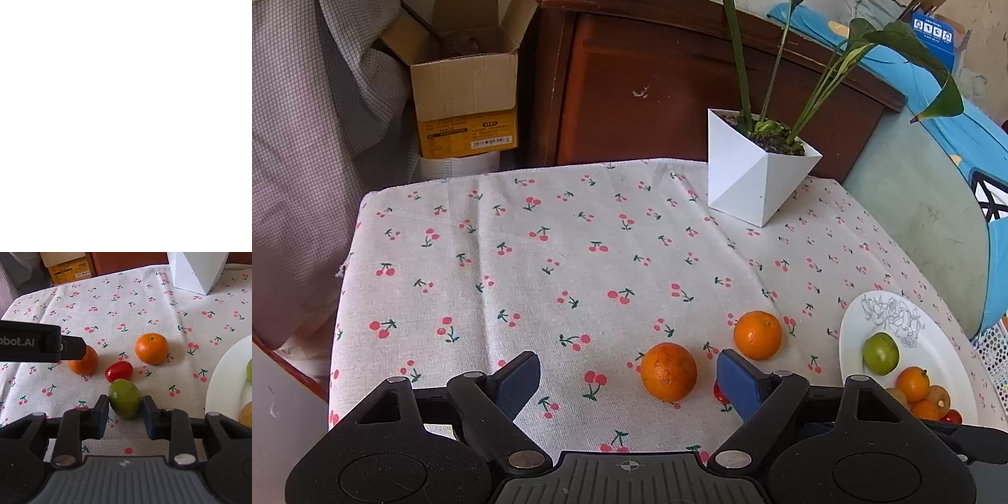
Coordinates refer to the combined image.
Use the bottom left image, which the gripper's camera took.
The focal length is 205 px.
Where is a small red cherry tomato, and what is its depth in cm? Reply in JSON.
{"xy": [118, 371], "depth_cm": 19.0}
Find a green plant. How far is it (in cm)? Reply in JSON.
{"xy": [197, 260], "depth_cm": 24.4}
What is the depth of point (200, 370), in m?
0.192
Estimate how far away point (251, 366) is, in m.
0.152
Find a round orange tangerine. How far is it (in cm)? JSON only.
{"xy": [152, 348], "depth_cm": 19.4}
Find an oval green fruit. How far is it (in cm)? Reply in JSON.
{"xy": [124, 398], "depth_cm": 14.5}
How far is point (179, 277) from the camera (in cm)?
28.4
